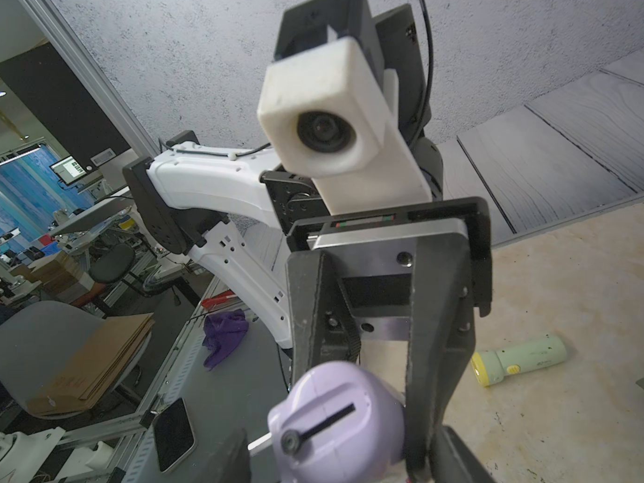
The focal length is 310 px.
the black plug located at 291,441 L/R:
Left
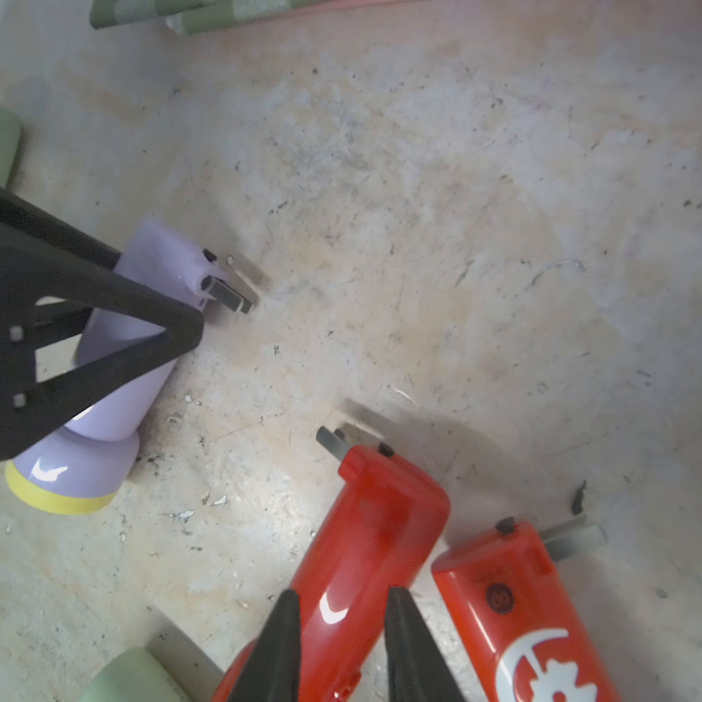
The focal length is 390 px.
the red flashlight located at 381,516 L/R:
Right
